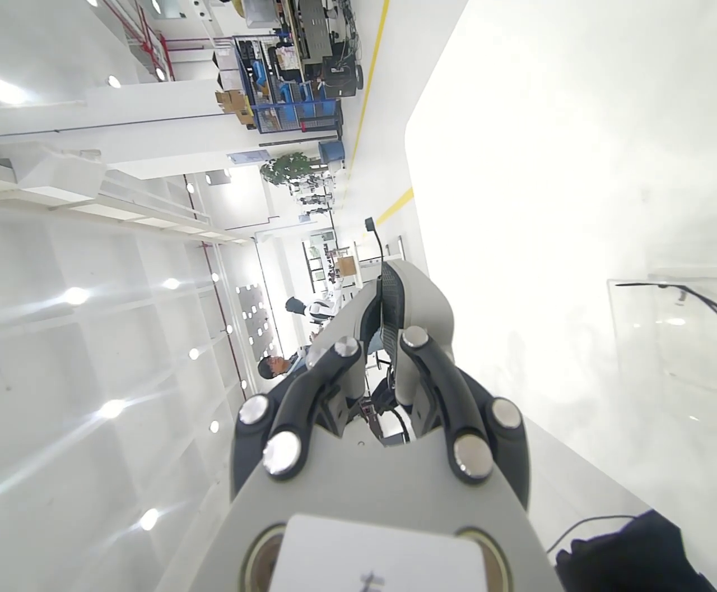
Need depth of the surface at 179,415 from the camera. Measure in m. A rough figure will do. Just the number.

4.2

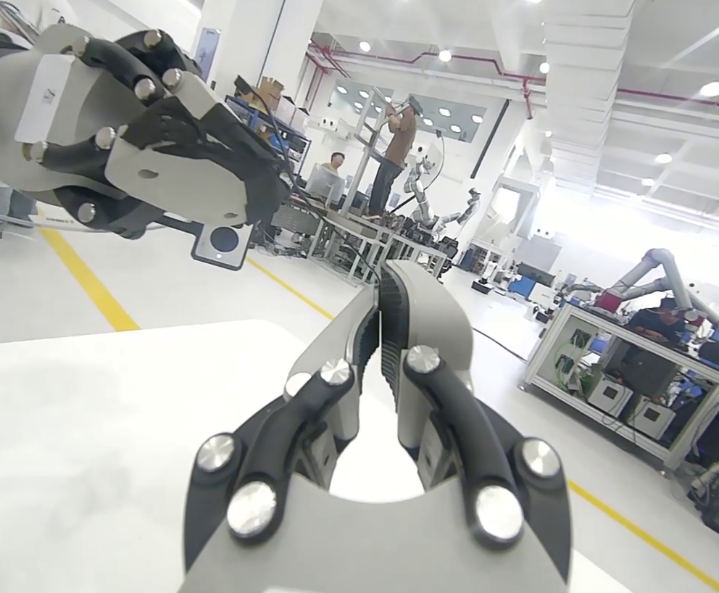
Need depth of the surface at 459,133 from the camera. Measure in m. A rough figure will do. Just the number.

6.4

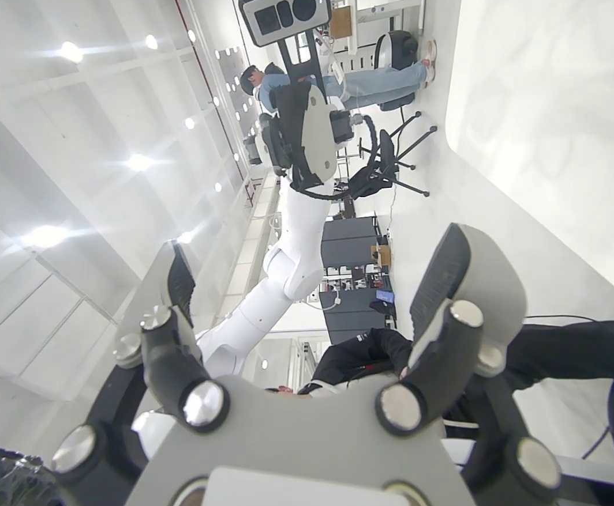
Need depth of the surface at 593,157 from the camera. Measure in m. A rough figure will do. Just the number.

0.2

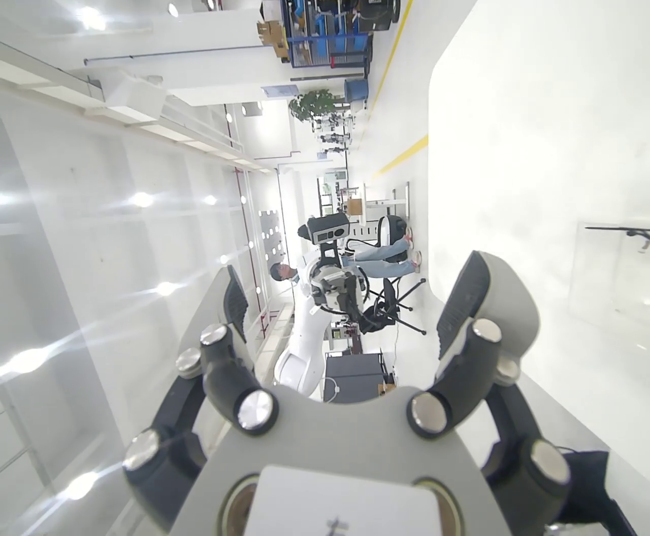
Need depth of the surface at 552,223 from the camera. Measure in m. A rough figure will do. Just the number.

0.3

